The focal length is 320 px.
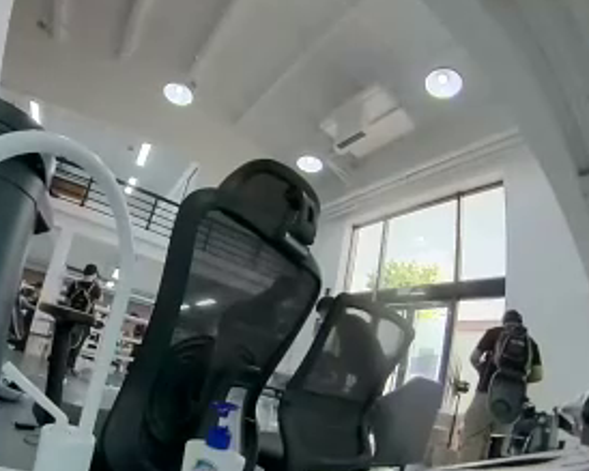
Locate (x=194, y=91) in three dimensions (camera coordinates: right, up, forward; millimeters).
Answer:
(-1688, 2635, 5663)

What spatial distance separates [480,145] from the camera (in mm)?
5061

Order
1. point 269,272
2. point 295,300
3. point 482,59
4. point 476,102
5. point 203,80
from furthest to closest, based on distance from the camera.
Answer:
point 203,80
point 476,102
point 482,59
point 295,300
point 269,272

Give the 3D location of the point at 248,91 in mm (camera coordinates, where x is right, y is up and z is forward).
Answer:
(-737, 2515, 5631)

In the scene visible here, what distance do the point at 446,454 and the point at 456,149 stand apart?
15.186ft

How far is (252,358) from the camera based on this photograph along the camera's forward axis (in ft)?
2.557

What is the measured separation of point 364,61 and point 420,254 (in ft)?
11.025

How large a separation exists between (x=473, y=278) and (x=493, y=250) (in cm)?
52.7

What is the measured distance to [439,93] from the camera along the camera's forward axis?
485.0 centimetres

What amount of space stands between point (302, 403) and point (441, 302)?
5.000 meters

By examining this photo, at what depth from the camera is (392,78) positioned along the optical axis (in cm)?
501.6

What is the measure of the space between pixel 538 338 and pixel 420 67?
4.027 metres

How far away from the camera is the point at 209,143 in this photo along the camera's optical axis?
6.183 meters

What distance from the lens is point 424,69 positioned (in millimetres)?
4749

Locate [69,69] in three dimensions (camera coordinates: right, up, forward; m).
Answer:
(-3.504, 2.957, 4.582)

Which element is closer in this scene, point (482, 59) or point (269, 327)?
point (269, 327)

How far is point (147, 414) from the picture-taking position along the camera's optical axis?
0.537 m

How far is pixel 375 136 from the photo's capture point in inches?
236.39

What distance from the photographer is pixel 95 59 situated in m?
4.694

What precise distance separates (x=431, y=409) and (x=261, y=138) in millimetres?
5970

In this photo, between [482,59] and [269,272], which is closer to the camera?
[269,272]

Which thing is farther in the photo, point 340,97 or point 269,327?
point 340,97

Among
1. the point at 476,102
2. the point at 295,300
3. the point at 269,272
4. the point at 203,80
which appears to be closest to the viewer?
the point at 269,272
